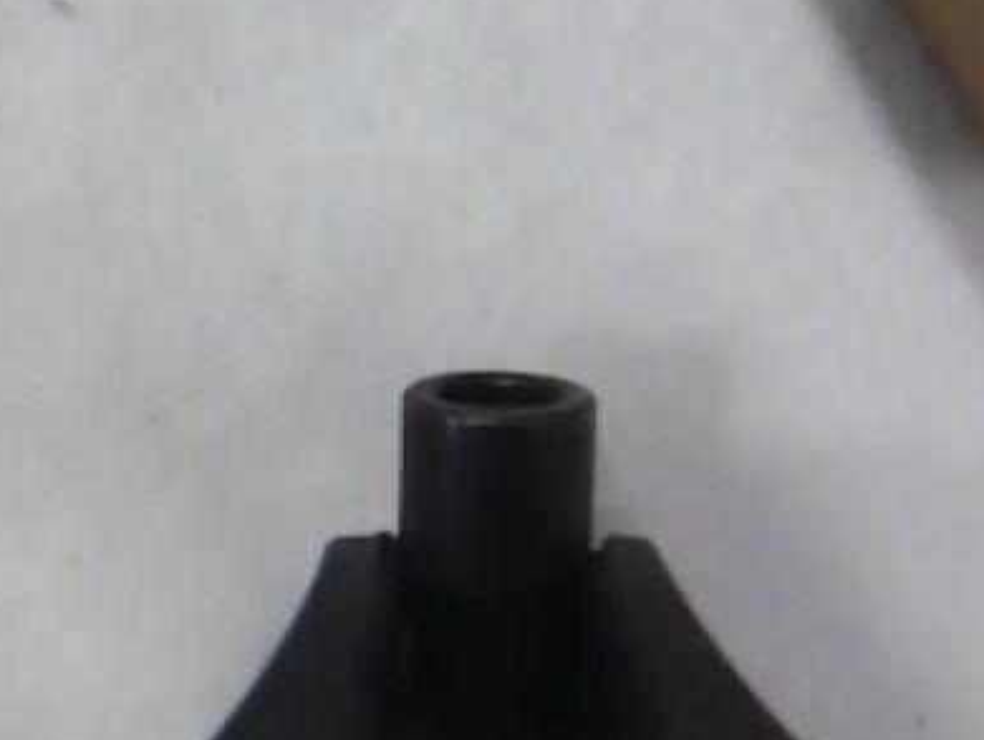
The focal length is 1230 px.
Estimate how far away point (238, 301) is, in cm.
15.7
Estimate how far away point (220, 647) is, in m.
0.164
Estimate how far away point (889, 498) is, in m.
0.159
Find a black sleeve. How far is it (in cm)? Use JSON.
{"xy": [493, 511], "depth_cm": 10.5}
